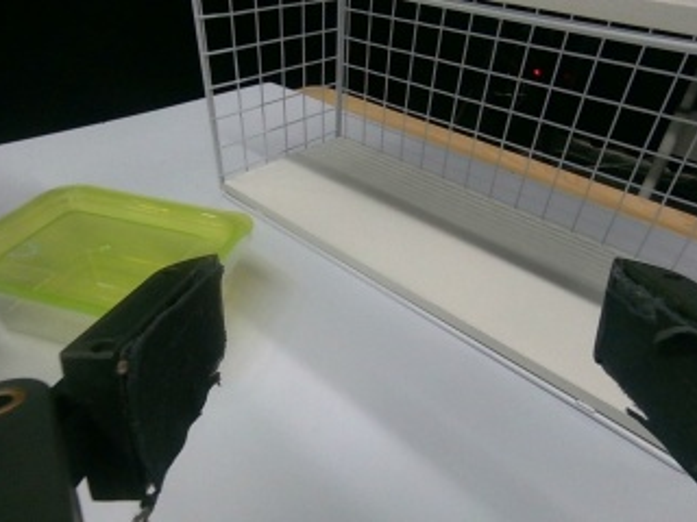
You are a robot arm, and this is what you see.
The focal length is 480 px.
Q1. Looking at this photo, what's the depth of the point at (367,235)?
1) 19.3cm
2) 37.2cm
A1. 2) 37.2cm

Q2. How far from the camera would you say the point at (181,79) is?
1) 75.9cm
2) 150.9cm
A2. 1) 75.9cm

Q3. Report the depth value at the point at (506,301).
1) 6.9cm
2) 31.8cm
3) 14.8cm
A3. 2) 31.8cm

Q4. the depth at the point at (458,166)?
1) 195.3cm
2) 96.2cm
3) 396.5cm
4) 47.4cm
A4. 4) 47.4cm

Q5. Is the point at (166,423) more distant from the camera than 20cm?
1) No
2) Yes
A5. 1) No

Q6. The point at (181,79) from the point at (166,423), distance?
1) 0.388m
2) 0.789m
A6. 2) 0.789m

